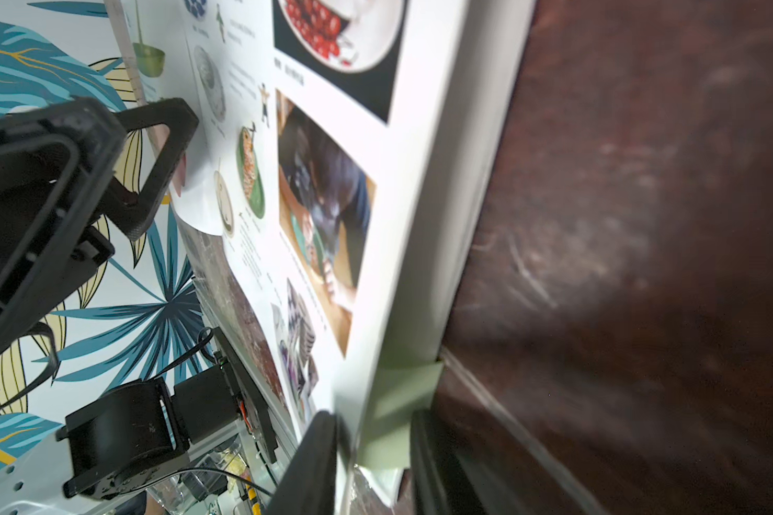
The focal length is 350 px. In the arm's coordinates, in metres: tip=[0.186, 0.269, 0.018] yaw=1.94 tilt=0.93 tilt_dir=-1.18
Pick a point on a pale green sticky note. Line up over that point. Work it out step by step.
Pale green sticky note: at (403, 390)
Where the gripper would land: (375, 428)
Offset right in the image: about 0.005 m
Offset up in the image: about 0.015 m
Image right, in the arm's axes = (cos(yaw), sin(yaw)) = (cos(1.94), sin(1.94)) = (-0.361, 0.933)
Image up, in the arm's axes = (-sin(yaw), cos(yaw)) = (-0.933, -0.361)
Move = offset right * image right + offset up * image up = 0.005 * (-0.361, 0.933) + 0.015 * (-0.933, -0.361) = (-0.016, -0.001) m
Target = tip + move = (0.186, 0.269) + (-0.016, -0.001) = (0.170, 0.268) m
Length of the move = sqrt((-0.016)^2 + (-0.001)^2) = 0.016 m
Already lined up (within 0.02 m)? 0.016 < 0.02, so yes
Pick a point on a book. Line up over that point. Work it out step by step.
Book: at (333, 37)
Where the gripper would land: (375, 428)
Offset right in the image: about -0.020 m
Offset up in the image: about 0.088 m
Image right, in the arm's axes = (cos(yaw), sin(yaw)) = (cos(1.94), sin(1.94)) = (-0.361, 0.933)
Image up, in the arm's axes = (-sin(yaw), cos(yaw)) = (-0.933, -0.361)
Move = offset right * image right + offset up * image up = -0.020 * (-0.361, 0.933) + 0.088 * (-0.933, -0.361) = (-0.075, -0.050) m
Target = tip + move = (0.186, 0.269) + (-0.075, -0.050) = (0.111, 0.219) m
Length of the move = sqrt((-0.075)^2 + (-0.050)^2) = 0.090 m
Already lined up (within 0.02 m)? 0.090 >= 0.02, so no
